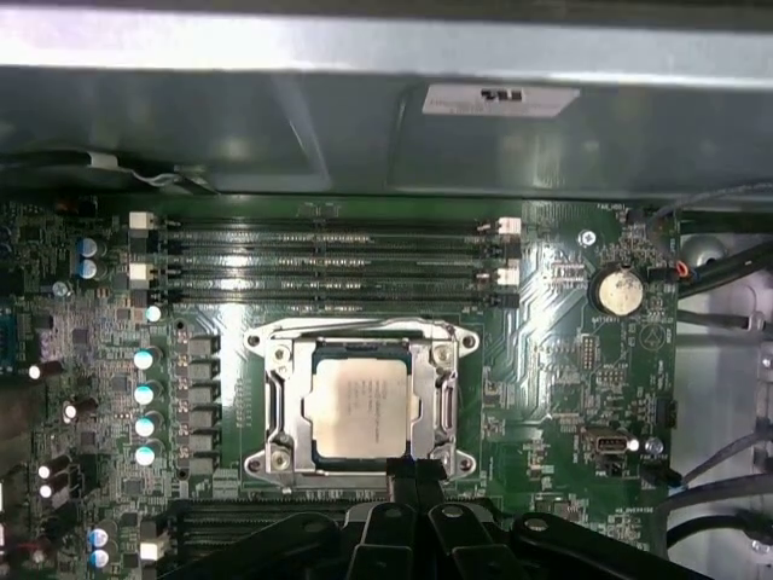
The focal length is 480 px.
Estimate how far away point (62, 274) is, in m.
0.207
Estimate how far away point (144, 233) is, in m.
0.191
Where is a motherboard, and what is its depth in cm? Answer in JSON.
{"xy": [221, 361], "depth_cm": 21.2}
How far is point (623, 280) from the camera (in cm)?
21.2
